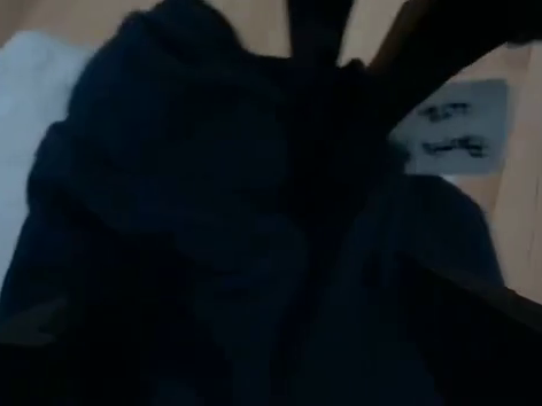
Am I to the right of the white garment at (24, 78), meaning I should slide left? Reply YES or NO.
YES

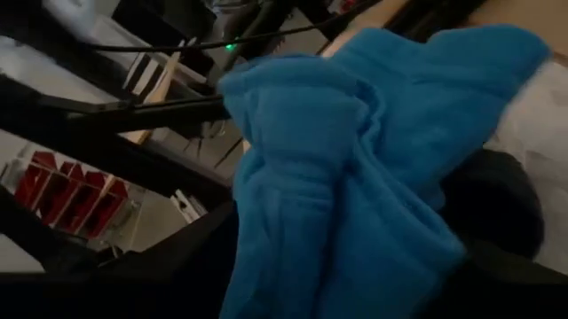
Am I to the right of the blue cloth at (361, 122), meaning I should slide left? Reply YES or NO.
NO

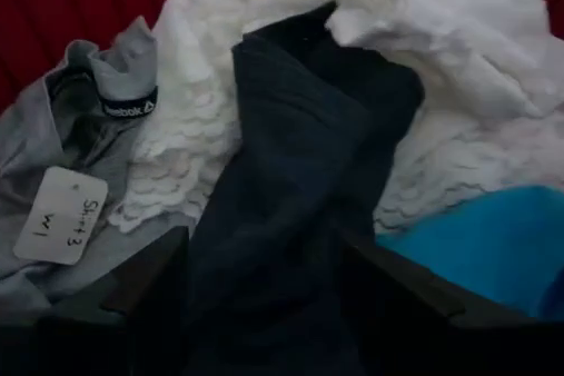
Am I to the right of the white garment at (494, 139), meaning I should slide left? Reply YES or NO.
NO

